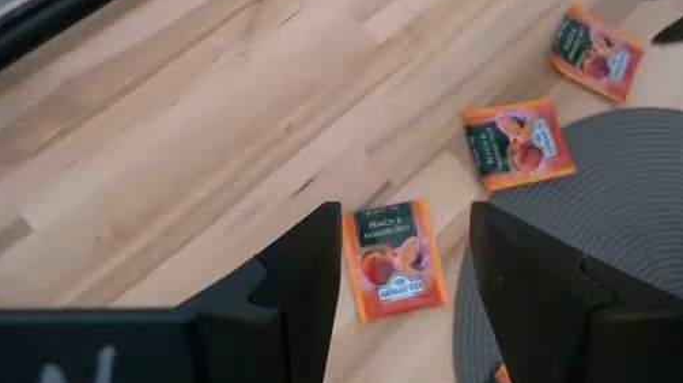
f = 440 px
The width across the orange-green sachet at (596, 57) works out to 7.5 centimetres.
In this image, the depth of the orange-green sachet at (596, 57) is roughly 37.3 centimetres.
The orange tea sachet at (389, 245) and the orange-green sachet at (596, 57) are 23.8 centimetres apart.
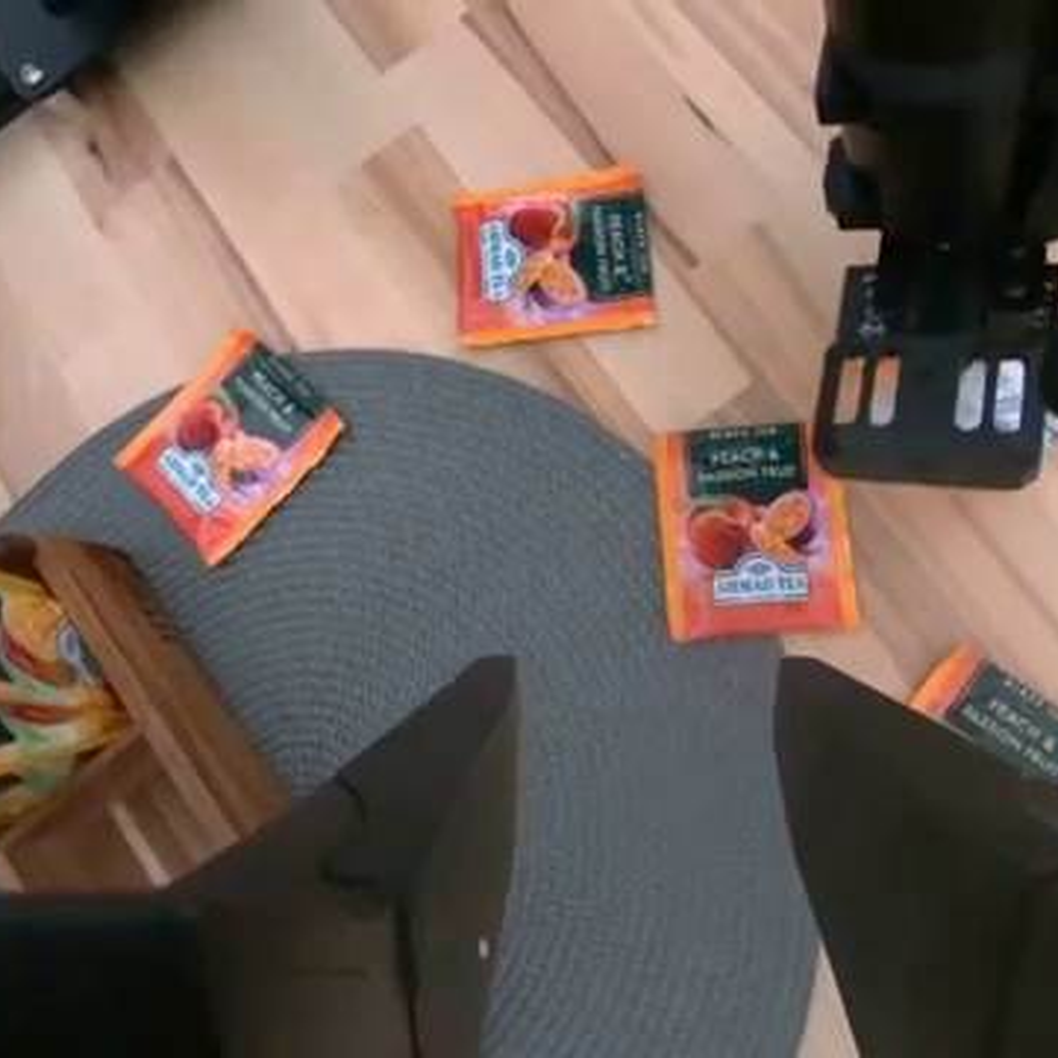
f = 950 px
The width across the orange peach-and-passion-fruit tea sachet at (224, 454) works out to 7.5 centimetres.
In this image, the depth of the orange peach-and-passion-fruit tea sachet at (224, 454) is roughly 37.6 centimetres.
